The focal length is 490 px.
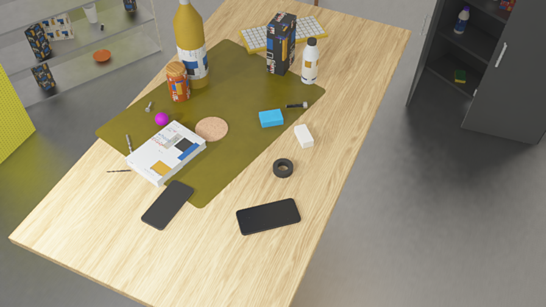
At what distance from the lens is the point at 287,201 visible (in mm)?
1307

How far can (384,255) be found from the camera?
223.1 centimetres

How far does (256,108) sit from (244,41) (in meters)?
0.322

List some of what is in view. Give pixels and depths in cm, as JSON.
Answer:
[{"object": "bottle", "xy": [310, 61], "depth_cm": 154.6}, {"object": "phone", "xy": [167, 204], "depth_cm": 129.8}, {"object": "book", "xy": [166, 153], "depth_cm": 138.5}, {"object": "ball", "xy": [161, 119], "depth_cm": 146.4}]

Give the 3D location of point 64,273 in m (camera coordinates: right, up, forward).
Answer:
(-0.921, -0.528, 2.163)

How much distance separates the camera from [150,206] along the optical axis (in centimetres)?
129.5

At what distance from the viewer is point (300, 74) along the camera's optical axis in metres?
1.651

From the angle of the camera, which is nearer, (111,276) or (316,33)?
(111,276)

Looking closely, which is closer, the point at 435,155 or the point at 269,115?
the point at 269,115

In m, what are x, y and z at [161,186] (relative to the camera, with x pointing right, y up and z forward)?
(-0.306, -0.090, 1.348)

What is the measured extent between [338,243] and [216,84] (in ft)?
3.412

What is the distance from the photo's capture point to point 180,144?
1.409 m

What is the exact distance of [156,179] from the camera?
1326mm

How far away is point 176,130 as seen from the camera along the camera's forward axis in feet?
4.738

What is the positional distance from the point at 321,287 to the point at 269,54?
42.24 inches

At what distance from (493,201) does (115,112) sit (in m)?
2.081

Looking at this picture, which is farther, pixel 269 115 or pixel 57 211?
pixel 269 115

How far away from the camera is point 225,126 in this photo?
58.56 inches
